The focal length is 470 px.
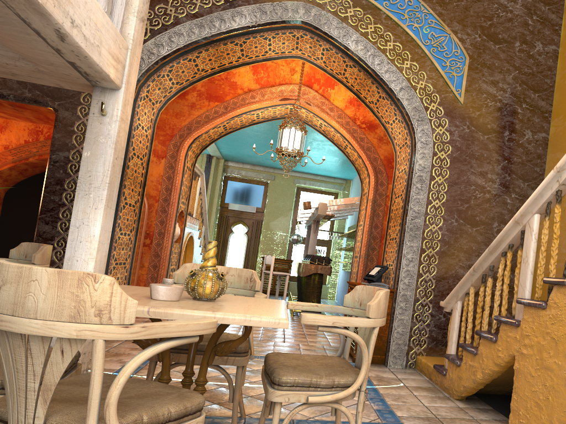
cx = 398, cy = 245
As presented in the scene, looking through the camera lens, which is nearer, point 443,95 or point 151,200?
point 443,95

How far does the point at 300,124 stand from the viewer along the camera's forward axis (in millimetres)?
8558

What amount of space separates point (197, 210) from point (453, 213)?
290 inches

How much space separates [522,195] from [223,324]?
17.4 ft

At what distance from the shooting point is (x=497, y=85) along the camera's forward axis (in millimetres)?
6881

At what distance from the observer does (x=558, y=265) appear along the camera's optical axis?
6357 millimetres

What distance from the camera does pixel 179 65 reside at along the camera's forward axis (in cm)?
615

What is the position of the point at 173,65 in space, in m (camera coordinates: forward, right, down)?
(6.05, -2.91, -2.31)

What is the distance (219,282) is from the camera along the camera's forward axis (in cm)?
260

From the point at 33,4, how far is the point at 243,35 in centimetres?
395

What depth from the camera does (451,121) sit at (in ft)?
22.0

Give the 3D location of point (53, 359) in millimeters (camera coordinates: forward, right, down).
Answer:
(1541, -1115, 373)

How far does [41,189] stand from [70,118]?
4.48 metres

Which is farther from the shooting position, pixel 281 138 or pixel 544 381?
pixel 281 138

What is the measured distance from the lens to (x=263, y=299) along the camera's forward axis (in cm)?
313

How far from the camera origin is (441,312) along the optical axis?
6600 mm

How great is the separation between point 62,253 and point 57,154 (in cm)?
116

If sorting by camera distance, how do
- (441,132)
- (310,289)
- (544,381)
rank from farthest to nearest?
1. (310,289)
2. (441,132)
3. (544,381)

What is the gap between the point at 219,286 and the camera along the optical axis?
2593 mm

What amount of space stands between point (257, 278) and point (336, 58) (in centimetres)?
419

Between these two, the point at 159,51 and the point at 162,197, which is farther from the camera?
the point at 162,197

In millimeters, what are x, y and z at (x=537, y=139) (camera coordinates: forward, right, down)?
(7018, 2075, -1586)

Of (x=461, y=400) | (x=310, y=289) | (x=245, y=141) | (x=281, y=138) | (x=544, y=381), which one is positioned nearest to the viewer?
(x=544, y=381)
